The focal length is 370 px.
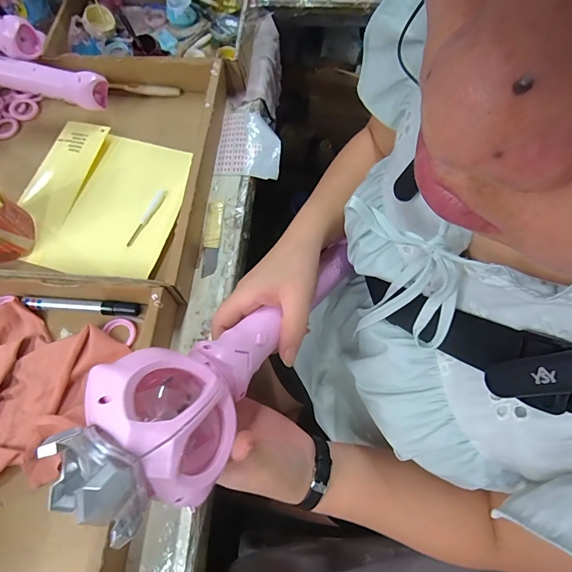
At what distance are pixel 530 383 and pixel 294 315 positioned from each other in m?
0.174

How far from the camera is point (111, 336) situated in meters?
0.416

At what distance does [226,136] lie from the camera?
0.531 m

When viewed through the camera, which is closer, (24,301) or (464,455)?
(464,455)

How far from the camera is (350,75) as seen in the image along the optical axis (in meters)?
0.851

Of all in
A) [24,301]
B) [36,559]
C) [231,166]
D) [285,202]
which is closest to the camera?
[36,559]

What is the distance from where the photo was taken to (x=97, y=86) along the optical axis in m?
0.490

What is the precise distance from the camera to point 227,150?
52.2cm

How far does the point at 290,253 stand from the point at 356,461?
0.628ft

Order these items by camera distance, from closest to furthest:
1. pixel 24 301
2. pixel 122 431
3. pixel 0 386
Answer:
pixel 122 431 < pixel 0 386 < pixel 24 301

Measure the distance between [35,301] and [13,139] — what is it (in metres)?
0.269

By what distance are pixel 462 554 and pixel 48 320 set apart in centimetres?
46.5

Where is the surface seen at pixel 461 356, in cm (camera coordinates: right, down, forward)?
(11.2, 4.5, 23.8)

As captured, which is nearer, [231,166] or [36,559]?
[36,559]

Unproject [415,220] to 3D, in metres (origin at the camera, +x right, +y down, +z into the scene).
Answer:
(0.092, -0.047, 0.266)

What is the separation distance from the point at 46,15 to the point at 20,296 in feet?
1.464

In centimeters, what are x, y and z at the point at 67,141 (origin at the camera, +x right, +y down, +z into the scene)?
(-30.0, -19.9, 51.2)

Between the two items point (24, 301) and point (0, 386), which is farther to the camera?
point (24, 301)

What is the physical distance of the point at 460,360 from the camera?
0.242 metres

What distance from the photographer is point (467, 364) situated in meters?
0.237

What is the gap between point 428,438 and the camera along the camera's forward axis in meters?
0.260

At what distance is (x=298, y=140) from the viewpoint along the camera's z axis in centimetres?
99.8

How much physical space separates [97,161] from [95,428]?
407mm
